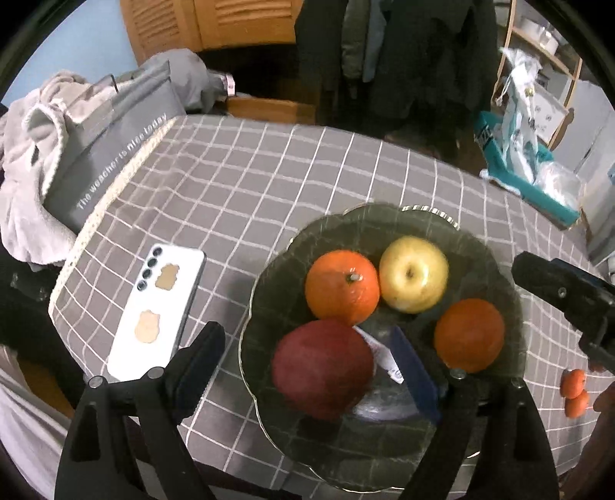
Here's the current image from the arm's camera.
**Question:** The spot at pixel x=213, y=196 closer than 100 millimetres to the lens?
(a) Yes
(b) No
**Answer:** b

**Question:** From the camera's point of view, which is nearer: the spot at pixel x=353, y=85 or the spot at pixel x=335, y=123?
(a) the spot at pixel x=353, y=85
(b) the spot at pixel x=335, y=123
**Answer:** a

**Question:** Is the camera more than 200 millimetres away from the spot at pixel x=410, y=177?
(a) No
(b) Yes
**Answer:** b

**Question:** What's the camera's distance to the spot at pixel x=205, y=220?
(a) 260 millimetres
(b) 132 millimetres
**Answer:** a

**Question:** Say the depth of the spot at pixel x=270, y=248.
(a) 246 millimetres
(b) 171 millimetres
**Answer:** a

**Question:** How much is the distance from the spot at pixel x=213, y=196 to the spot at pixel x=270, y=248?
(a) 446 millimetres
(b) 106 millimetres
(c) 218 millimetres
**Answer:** b

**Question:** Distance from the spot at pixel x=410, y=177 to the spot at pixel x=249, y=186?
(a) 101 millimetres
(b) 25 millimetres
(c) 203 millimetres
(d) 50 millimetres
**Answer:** c

